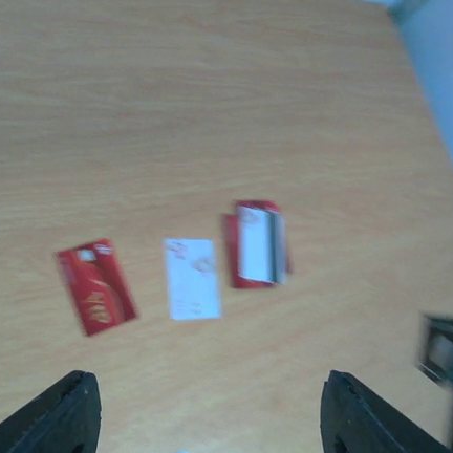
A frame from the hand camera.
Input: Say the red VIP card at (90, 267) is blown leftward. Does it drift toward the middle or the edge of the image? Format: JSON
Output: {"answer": "the edge"}
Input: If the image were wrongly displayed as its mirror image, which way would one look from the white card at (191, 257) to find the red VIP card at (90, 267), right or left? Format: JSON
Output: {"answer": "right"}
